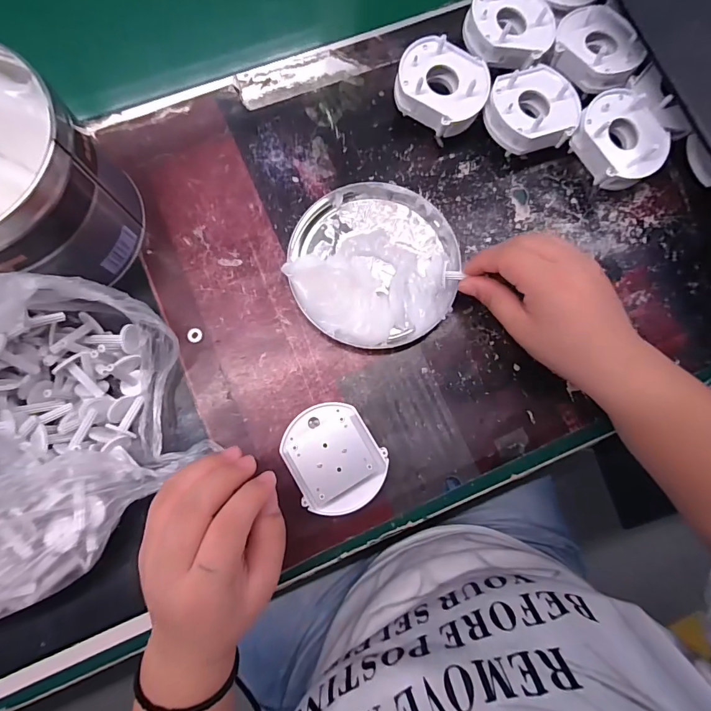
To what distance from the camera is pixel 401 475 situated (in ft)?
0.957

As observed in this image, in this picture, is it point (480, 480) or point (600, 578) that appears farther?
point (600, 578)

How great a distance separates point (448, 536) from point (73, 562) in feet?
1.101

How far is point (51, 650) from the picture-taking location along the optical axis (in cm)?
26.5

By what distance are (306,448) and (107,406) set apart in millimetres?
141

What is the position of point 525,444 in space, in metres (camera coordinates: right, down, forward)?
(0.125, 0.065, 0.297)

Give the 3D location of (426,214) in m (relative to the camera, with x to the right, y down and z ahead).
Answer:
(0.055, -0.111, 0.317)

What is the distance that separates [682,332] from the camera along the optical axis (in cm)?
31.6

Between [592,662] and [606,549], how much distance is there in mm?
669

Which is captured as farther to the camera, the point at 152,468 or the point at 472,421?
the point at 472,421

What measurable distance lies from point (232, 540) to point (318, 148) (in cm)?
29.6

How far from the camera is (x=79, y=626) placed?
10.46 inches

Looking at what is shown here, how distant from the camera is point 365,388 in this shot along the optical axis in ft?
0.991

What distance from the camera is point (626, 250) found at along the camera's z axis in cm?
32.5

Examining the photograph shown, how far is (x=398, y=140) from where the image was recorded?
33.7 cm

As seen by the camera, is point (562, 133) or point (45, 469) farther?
point (562, 133)

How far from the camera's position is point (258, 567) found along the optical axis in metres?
0.222

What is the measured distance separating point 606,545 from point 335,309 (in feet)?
2.542

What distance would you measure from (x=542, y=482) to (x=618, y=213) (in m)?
0.319

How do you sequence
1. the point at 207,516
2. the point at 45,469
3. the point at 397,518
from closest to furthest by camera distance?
the point at 207,516, the point at 45,469, the point at 397,518

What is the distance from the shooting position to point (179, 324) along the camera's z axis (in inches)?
11.82

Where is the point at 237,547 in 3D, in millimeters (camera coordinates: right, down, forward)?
(-59, 97, 203)

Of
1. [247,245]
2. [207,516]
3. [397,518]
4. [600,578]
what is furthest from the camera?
[600,578]
